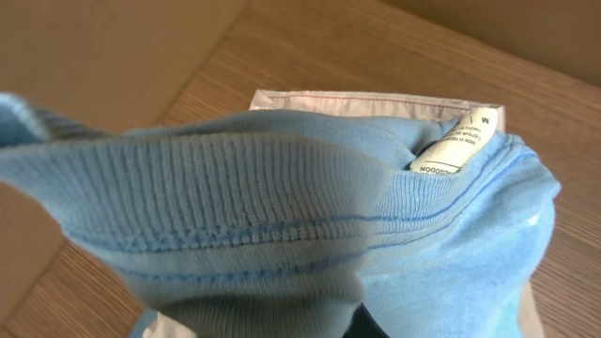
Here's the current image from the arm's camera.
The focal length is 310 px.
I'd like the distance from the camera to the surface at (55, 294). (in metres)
0.323 m

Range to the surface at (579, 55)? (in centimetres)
32.0 cm

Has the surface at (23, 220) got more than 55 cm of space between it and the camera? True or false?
false

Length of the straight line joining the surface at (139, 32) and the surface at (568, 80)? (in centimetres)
46.2 cm

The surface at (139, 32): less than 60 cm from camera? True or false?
true

